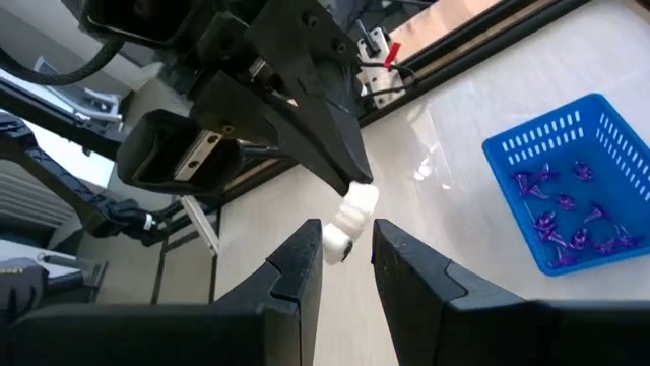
Distance from the small white knobbly trinket @ (344,226) to the surface at (316,199), in millimetres? No need to be exact.
I get 447 mm.
For this image, determine the depth of the small white knobbly trinket @ (344,226). Answer in millimetres. No need to be exact.
Roughly 113 mm.
farther from camera: the surface at (24,200) than the surface at (316,199)? Return a boolean.
true
Does the surface at (582,62) lie farther from the camera than the surface at (330,182)? Return a boolean.
true
how far away is the surface at (198,163) from the camera in this shot
Answer in millimetres. No need to be exact.
186 mm or so.
What's the range from the camera to the surface at (29,191), in millimetres? No need to be exact.
Somewhere near 3404 mm.
